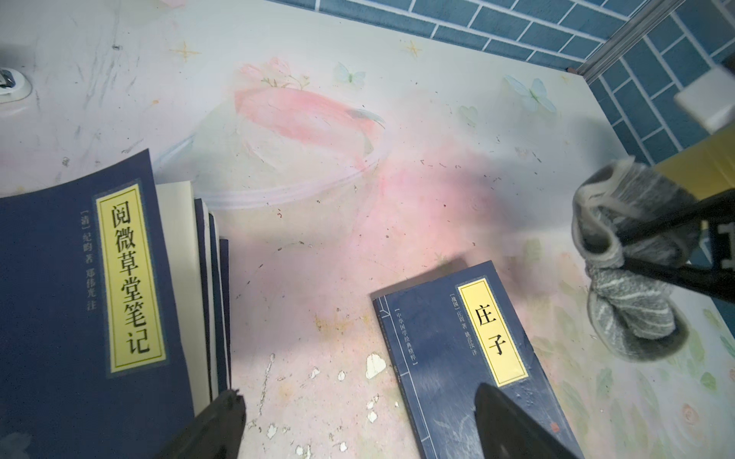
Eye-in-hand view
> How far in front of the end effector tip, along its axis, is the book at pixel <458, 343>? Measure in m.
0.112 metres or so.
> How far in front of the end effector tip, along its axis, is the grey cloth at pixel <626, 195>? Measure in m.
0.114 metres or so.
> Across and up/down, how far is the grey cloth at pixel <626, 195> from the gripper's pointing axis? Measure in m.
The gripper should go 0.188 metres right and 0.036 metres up.
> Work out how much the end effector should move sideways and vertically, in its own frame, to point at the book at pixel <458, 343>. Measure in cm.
The sideways and vertical offset from the gripper's axis to the book at pixel <458, 343> is 9.1 centimetres right and 9.6 centimetres down.
